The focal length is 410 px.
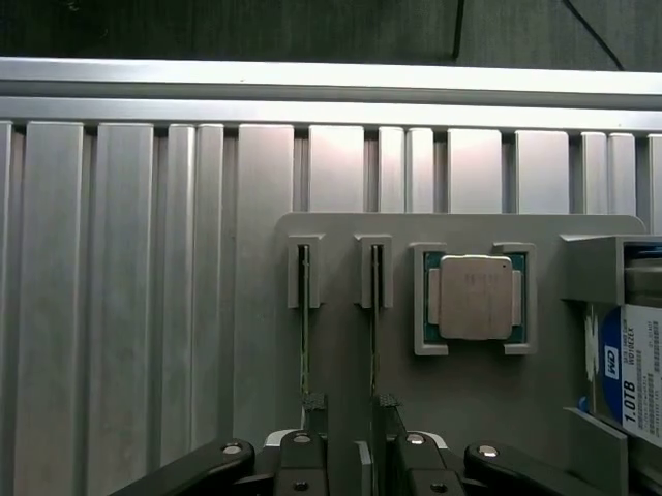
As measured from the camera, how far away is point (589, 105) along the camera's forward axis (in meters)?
0.239

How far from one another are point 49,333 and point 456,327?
0.221m

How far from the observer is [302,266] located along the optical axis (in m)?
0.200

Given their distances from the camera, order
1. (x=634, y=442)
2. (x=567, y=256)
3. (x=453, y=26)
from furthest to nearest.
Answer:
(x=453, y=26), (x=567, y=256), (x=634, y=442)

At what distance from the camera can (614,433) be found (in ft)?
0.624

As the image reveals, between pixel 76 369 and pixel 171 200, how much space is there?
0.107 m

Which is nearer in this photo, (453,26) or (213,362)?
(213,362)

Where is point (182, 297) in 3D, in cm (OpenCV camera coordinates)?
(-8.2, 2.5, 22.7)

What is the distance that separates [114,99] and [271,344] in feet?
0.541

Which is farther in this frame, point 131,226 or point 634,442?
point 131,226

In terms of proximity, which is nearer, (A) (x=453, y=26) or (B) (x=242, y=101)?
(B) (x=242, y=101)

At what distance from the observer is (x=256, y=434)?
223 millimetres

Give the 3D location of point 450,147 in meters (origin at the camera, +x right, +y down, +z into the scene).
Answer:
(0.069, -0.061, 0.234)

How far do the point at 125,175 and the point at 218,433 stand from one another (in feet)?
0.504

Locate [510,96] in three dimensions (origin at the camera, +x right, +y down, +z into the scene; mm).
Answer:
(106, -92, 237)

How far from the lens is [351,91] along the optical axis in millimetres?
234

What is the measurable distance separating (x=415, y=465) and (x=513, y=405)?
16.2cm

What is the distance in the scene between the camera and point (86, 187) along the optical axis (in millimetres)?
230

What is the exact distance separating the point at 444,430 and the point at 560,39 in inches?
50.35

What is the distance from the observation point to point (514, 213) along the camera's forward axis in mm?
235

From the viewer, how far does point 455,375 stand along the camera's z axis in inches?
8.69

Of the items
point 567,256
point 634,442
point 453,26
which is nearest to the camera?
point 634,442

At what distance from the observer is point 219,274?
22.8cm
